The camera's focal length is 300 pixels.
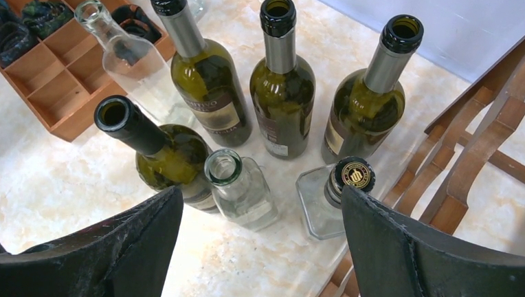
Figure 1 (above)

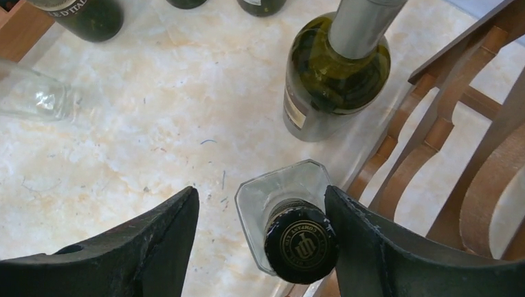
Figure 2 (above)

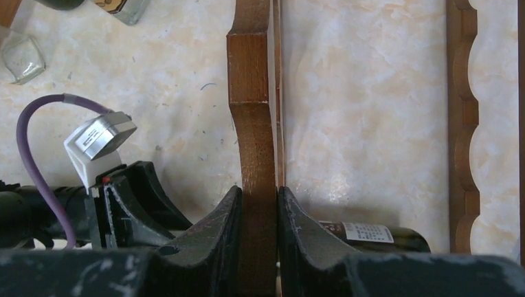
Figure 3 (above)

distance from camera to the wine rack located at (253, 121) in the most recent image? Looks like 11.6 cm.
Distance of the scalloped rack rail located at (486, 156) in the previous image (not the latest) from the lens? Roughly 14.5 cm from the viewpoint.
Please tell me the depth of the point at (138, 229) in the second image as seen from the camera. About 8.9 cm.
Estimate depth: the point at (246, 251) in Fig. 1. Looks like 45.0 cm.
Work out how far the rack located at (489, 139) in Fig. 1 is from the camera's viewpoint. The rack located at (489, 139) in Fig. 1 sits about 21.9 cm away.
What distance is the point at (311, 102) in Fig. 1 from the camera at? It's 33.3 cm away.
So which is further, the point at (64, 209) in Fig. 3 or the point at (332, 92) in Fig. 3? That's the point at (332, 92) in Fig. 3.
